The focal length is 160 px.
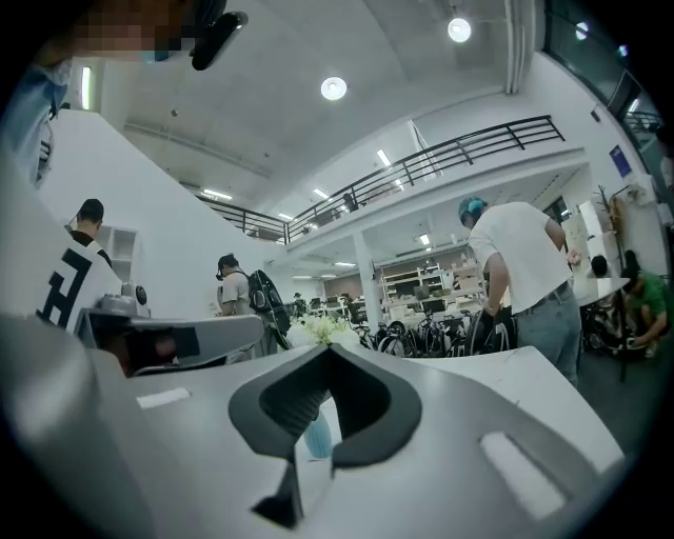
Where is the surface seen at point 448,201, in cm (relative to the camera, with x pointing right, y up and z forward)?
(205.8, 117.9, 236.6)

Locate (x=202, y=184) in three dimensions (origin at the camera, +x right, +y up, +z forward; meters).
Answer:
(-5.118, 3.266, 4.826)

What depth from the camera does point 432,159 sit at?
8.834 ft

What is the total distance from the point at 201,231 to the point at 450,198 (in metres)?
3.877

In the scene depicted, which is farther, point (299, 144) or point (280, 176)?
point (280, 176)

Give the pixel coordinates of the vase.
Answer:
(317, 434)

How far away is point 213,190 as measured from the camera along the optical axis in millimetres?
5237

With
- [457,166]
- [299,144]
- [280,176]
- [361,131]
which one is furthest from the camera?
[280,176]

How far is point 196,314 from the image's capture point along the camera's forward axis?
1.471m

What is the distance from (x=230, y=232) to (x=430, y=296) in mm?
3436

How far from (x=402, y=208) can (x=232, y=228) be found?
2.952 meters

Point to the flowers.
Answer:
(322, 328)

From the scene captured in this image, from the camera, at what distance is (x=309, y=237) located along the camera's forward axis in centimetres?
410.6

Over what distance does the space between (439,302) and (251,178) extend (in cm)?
727.9

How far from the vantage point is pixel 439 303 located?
3.032 m

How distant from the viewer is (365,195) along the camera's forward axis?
3785mm

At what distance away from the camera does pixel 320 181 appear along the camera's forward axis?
19.503ft

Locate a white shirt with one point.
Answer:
(515, 263)

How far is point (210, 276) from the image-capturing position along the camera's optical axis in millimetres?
1721
